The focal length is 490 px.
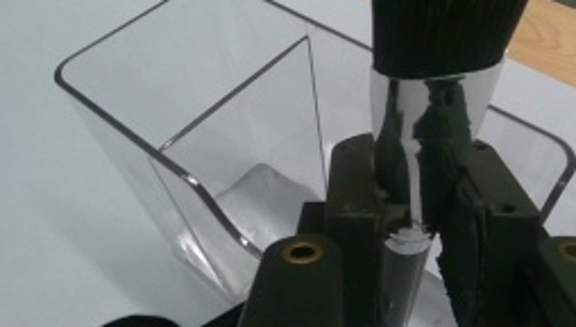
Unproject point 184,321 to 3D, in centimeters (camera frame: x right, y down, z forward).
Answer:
(-3.9, 6.2, 20.2)

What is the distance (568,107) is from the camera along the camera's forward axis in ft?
0.787

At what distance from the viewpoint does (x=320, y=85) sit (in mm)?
162

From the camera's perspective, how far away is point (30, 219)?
24.4 cm

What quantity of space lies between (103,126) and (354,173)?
79 millimetres

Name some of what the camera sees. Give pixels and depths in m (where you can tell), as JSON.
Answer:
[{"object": "clear acrylic organizer", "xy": [189, 126]}, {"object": "makeup brush", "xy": [450, 19], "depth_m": 0.064}]

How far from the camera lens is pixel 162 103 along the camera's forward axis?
0.173m

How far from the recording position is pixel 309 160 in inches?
7.53

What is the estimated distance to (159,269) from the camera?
21.8cm

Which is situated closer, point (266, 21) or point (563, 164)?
point (563, 164)

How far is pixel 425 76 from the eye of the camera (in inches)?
2.82

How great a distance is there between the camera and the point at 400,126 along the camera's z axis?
0.260 ft

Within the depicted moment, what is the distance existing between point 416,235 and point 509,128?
0.043 metres

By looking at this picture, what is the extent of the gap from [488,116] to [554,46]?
8.96 inches

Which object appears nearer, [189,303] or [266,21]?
[266,21]

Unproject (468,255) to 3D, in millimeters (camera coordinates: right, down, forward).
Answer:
(30, 15, 78)

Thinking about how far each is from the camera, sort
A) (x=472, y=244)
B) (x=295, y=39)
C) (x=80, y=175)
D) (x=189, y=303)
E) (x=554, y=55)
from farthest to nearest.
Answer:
1. (x=554, y=55)
2. (x=80, y=175)
3. (x=189, y=303)
4. (x=295, y=39)
5. (x=472, y=244)

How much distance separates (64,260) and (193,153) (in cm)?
12.0
